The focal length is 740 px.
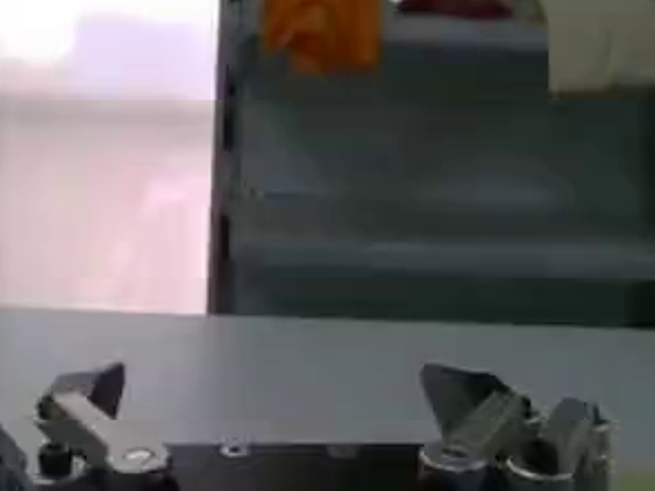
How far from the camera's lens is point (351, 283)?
5.164 ft

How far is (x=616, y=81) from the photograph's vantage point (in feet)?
3.948

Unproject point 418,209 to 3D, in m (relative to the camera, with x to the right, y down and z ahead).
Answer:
(0.174, -0.073, 1.490)

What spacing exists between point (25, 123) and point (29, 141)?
0.142 feet

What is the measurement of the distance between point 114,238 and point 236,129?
2.650 ft

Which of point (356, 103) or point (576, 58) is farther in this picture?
point (356, 103)

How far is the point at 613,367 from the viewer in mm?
597

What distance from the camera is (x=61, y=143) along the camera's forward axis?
1666mm

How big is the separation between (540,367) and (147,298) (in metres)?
1.333

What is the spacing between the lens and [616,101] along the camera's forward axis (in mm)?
1605

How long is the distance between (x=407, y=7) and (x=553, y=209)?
56.7cm

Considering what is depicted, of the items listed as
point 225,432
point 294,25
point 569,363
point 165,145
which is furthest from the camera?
point 165,145

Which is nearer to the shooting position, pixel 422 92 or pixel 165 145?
pixel 422 92

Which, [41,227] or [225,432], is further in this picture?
[41,227]

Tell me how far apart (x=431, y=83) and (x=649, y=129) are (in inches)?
18.88

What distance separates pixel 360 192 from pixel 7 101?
0.853 m

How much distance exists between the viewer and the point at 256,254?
3.817 ft

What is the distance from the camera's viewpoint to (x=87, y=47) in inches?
63.92

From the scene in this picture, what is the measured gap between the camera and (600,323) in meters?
1.671

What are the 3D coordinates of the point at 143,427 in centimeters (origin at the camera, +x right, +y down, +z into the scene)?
(-10.9, 10.7, 42.8)

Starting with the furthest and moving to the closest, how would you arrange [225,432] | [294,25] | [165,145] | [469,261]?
[165,145] → [469,261] → [294,25] → [225,432]

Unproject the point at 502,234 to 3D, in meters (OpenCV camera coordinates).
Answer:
(0.301, -0.022, 1.340)

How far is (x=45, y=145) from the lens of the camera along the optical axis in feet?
5.457
